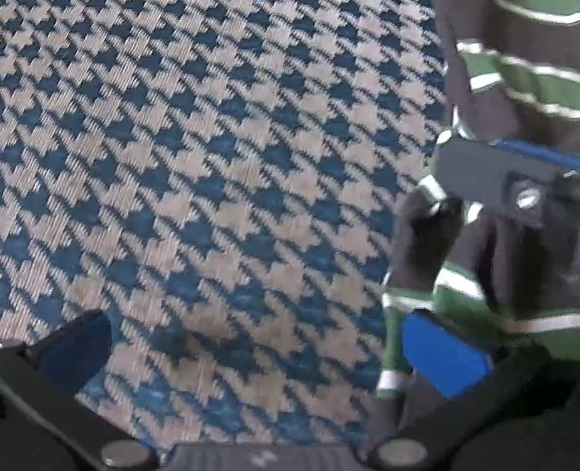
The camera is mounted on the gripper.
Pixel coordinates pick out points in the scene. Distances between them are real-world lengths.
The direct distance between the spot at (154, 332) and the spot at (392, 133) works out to 138 millimetres.
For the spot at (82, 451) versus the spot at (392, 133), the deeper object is the spot at (392, 133).
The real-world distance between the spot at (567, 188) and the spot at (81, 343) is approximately 129 millimetres.
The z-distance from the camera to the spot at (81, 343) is 114 millimetres.
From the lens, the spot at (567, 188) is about 99 millimetres away.
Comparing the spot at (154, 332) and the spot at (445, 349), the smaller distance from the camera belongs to the spot at (445, 349).
